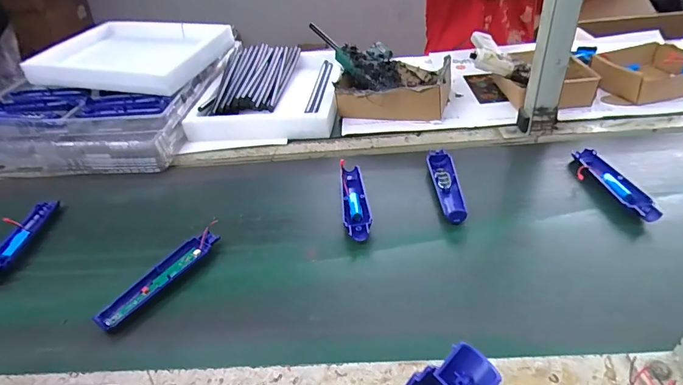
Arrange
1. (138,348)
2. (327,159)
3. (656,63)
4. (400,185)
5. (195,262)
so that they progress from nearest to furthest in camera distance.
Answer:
1. (138,348)
2. (195,262)
3. (400,185)
4. (327,159)
5. (656,63)

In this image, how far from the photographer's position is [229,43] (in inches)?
40.18

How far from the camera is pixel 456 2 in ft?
3.604

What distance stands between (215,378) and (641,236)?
0.558 metres

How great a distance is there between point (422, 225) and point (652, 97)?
22.83 inches

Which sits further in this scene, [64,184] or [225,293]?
[64,184]

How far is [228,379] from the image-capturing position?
1.357 feet

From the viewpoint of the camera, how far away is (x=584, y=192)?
621mm

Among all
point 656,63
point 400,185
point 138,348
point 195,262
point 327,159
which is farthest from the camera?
point 656,63

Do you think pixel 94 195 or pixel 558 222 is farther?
pixel 94 195

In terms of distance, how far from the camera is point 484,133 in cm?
74.2

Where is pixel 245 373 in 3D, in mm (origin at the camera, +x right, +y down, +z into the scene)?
(-98, 183, 417)

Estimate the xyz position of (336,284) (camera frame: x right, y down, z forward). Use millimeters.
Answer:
(-6, 115, 512)

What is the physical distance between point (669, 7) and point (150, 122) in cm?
249.9

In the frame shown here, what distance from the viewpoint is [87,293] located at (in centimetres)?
57.4

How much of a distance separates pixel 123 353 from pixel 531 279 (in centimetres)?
50.9

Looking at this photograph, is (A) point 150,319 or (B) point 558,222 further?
(B) point 558,222

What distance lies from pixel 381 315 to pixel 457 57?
0.728 meters

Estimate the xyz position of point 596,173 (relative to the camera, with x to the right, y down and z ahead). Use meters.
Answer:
(0.375, -0.028, 0.606)

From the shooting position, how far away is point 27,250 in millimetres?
599

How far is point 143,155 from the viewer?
737mm

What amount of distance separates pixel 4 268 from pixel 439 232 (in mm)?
612

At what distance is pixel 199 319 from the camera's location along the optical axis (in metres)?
0.501
